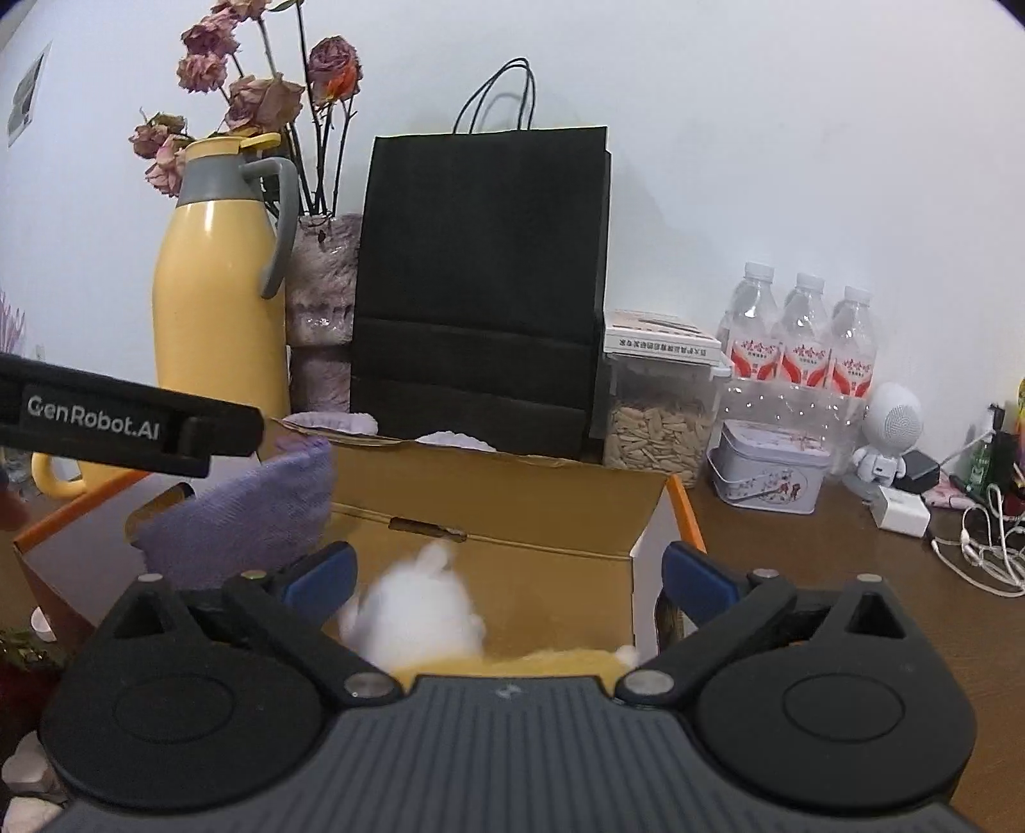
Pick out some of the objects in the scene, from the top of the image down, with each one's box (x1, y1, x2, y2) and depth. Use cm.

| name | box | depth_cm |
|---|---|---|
| dried rose | [308, 36, 363, 107] | 32.6 |
| dried rose | [226, 73, 304, 133] | 34.5 |
| black paper bag | [351, 128, 611, 457] | 43.8 |
| yellow thermos jug | [152, 134, 300, 418] | 34.7 |
| dried rose | [145, 135, 191, 197] | 35.8 |
| stone vase | [285, 214, 362, 413] | 46.9 |
| clear plastic bottle | [718, 262, 778, 379] | 44.6 |
| clear plastic bottle | [773, 273, 831, 388] | 43.8 |
| clear plastic bottle | [827, 286, 877, 398] | 41.6 |
| clear plastic jar | [603, 355, 731, 486] | 42.1 |
| white astronaut figurine | [851, 383, 923, 486] | 40.4 |
| cardboard box | [300, 431, 703, 659] | 32.3 |

